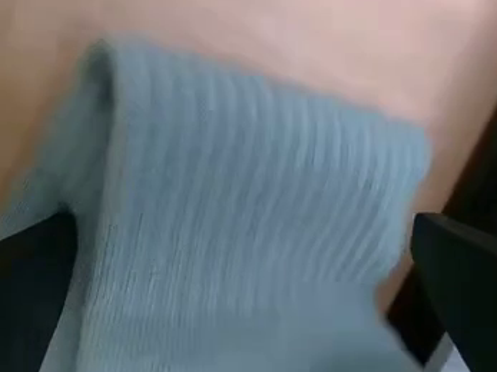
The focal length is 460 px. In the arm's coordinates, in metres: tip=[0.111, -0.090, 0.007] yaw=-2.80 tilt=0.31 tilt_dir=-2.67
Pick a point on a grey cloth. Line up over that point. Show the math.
Grey cloth: at (237, 179)
Going straight down, the gripper lands at: (225, 213)
Offset right in the image: about 0.003 m
Offset up in the image: about 0.009 m
Image right, in the arm's axes = (cos(yaw), sin(yaw)) = (cos(-2.80), sin(-2.80)) = (-0.942, -0.335)
Image up, in the arm's axes = (-sin(yaw), cos(yaw)) = (0.335, -0.942)
Move = offset right * image right + offset up * image up = 0.003 * (-0.942, -0.335) + 0.009 * (0.335, -0.942) = (0.000, -0.009) m
Goal = tip + move = (0.111, -0.090) + (0.000, -0.009) = (0.111, -0.099) m
Length of the move = sqrt(0.000^2 + (-0.009)^2) = 0.009 m
Lined up to begin with (within 0.02 m)? 0.009 < 0.02, so yes
